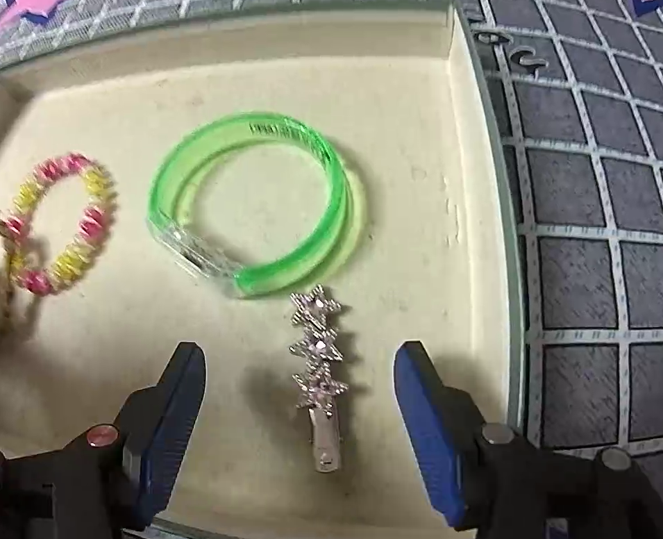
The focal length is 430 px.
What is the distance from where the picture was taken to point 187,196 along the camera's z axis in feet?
0.55

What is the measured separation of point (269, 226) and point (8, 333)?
13.2 centimetres

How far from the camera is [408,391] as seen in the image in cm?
10.6

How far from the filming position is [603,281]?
14.3cm

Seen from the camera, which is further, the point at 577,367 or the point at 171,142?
the point at 171,142

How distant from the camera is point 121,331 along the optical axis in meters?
0.15

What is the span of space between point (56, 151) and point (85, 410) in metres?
0.14

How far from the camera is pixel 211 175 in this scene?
0.17 m

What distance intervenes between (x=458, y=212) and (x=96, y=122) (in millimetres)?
189

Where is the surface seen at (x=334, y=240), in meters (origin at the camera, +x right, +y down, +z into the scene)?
(0.001, -0.010, 0.153)

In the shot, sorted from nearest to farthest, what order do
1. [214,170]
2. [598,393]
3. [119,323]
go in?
[598,393]
[119,323]
[214,170]

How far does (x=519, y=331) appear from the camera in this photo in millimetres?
111

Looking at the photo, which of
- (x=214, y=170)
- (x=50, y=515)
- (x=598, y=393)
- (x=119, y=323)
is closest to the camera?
(x=50, y=515)

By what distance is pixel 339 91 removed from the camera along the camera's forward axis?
18.6cm

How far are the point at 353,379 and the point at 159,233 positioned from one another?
0.09 m

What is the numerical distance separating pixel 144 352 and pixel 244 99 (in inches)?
4.85

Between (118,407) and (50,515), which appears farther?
(118,407)

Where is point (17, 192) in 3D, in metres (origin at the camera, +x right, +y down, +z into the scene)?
(-0.171, -0.041, 0.185)

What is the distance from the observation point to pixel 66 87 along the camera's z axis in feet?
0.69

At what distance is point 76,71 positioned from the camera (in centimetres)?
20.0

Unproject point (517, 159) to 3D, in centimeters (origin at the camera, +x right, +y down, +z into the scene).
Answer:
(8.0, -4.6, 16.6)

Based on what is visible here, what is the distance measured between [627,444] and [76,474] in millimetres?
168

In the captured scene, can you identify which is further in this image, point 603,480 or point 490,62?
point 490,62
